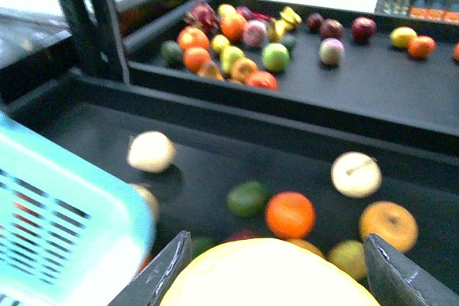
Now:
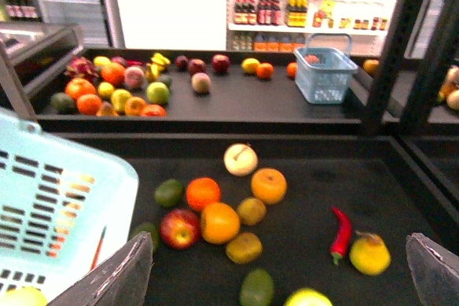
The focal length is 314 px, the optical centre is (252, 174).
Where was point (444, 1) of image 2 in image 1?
out of view
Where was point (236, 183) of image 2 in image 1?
[342, 206]
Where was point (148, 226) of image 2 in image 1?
[203, 248]
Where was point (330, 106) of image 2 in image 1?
out of view
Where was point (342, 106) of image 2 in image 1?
out of view
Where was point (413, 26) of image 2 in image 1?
out of view
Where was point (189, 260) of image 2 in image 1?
out of view
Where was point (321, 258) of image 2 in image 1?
out of view
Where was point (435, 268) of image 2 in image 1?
on the gripper
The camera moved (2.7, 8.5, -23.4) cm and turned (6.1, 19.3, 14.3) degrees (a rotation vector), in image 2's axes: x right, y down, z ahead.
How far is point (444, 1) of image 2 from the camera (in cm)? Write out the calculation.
In image 1: out of view, so can't triangulate
Depth: about 80.4 cm
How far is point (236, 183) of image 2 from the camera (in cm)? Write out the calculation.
In image 1: (342, 206)
Lens distortion: small
With the camera's turn undone = (342, 206) rotated by (-6.1, -19.3, -14.3) degrees = (244, 228)
Parallax in y = 228 - 183 = 45 px
Pixels from centre = 228 - 174 = 54 px
Depth = (focal length * move down - pixels from centre * move ahead) / parallax = (314 * 8.5 - 54 * (-23.4)) / 45 = (2669 - (-1263.6)) / 45 = 3932.6 / 45 = 87.4 cm
